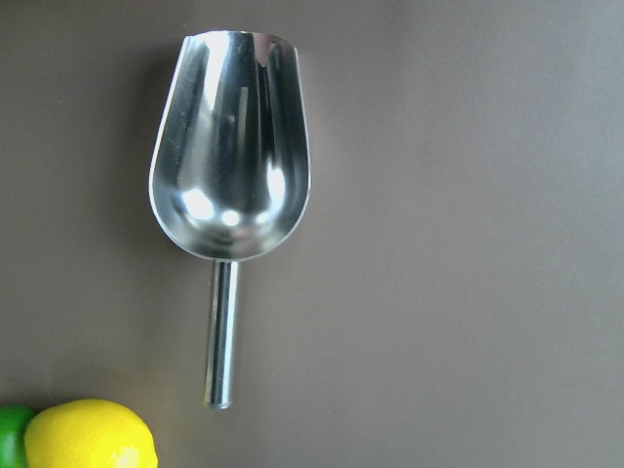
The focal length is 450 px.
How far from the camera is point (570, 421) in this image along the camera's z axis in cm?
35.2

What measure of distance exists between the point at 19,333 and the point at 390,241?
0.29m

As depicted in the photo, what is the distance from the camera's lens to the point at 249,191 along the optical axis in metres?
0.29

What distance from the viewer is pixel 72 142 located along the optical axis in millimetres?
311

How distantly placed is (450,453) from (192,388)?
210 mm

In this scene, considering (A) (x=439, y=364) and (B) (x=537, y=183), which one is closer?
(B) (x=537, y=183)

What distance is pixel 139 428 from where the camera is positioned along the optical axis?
33.8 centimetres

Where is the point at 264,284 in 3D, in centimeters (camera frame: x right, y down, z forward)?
(-3.6, 3.8, 33.1)

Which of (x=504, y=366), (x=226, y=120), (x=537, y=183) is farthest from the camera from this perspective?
(x=504, y=366)

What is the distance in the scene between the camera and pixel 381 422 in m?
0.35

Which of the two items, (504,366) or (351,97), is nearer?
(351,97)

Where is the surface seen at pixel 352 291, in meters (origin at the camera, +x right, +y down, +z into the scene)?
(0.029, 0.043, 0.332)

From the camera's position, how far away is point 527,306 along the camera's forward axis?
333mm

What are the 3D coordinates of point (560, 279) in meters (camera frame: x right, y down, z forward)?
(0.180, 0.034, 0.328)

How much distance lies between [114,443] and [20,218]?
17.2 cm

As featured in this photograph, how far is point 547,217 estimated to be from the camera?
1.047ft

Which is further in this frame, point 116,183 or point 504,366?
point 504,366

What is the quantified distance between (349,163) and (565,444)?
0.28 m

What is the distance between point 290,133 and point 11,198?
206 mm

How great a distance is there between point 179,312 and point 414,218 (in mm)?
186

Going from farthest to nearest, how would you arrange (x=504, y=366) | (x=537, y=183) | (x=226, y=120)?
(x=504, y=366), (x=537, y=183), (x=226, y=120)

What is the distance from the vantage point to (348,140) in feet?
1.02

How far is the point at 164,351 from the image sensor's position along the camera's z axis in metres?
0.34
